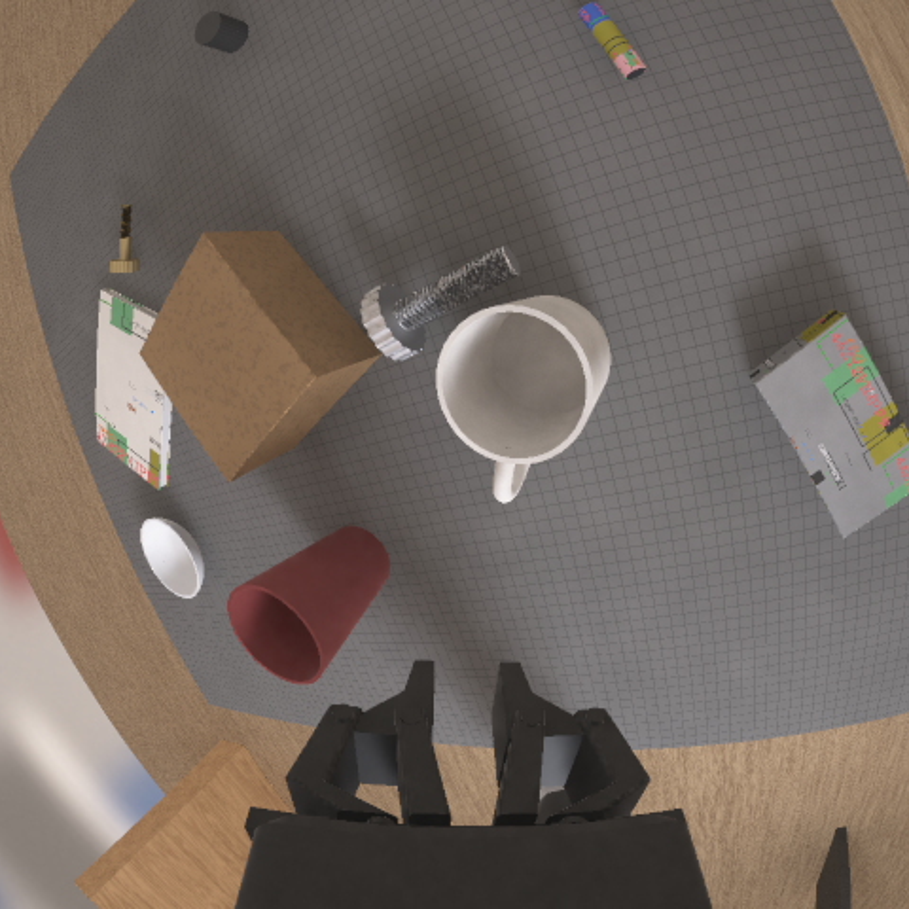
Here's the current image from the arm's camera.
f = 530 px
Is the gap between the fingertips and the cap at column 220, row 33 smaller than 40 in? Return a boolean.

true

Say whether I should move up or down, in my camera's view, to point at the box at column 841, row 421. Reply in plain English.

Up, in the image.

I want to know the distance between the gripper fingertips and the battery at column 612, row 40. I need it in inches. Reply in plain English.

The gap is 12.3 in.

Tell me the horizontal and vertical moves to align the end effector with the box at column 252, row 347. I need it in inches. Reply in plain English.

Adjust 4.8 in left and 2.0 in up.

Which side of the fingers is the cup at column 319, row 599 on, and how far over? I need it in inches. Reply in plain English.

That's 3.3 in left.

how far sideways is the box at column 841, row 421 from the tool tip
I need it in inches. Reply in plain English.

Around 8.1 in right.

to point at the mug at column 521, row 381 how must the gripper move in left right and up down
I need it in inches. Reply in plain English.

Shift it 1.6 in right and 1.1 in up.

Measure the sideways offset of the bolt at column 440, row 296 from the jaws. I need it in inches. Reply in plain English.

Roughly 0.3 in left for the bolt at column 440, row 296.

